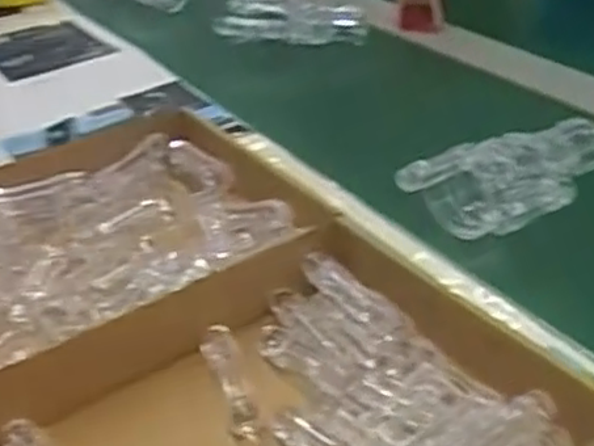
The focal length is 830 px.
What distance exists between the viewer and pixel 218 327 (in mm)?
586

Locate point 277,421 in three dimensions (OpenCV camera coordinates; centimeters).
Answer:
(-1.1, 12.0, 51.4)

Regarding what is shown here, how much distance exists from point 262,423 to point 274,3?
0.71m

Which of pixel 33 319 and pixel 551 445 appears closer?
pixel 551 445

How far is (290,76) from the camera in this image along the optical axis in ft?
3.69

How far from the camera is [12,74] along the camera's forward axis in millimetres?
1084

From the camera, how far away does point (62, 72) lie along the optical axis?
1081mm

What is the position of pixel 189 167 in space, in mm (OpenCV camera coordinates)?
(-97, -51, 779)

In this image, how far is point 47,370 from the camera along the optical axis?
53.3cm

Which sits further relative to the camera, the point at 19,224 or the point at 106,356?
the point at 19,224

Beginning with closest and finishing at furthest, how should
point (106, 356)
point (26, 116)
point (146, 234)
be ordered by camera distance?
1. point (106, 356)
2. point (146, 234)
3. point (26, 116)

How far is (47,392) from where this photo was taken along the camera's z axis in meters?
0.54

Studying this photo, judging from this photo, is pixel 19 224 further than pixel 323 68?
No

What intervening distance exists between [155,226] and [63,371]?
0.655ft

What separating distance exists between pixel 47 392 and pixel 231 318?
4.99 inches

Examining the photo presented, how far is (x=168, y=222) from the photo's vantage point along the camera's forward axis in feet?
2.35

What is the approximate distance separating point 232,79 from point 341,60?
0.15 metres

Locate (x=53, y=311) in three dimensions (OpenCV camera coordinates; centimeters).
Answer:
(-17.1, 6.3, 62.2)

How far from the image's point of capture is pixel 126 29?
4.366 feet

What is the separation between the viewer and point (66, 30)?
119.6 cm

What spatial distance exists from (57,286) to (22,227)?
89 mm

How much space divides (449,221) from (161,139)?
284mm

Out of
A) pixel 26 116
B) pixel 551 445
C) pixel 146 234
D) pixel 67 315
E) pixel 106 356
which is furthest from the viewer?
pixel 26 116
